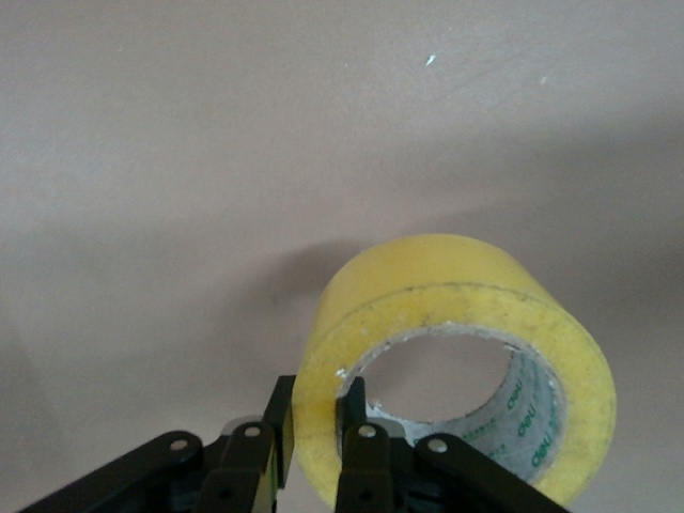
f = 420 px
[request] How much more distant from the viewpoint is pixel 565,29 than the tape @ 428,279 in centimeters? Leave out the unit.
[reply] 11.8
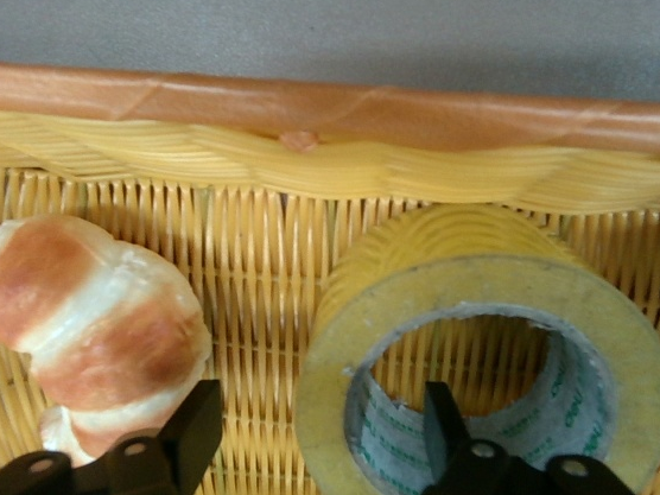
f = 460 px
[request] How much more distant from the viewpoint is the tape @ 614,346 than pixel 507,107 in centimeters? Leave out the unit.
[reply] 2.7
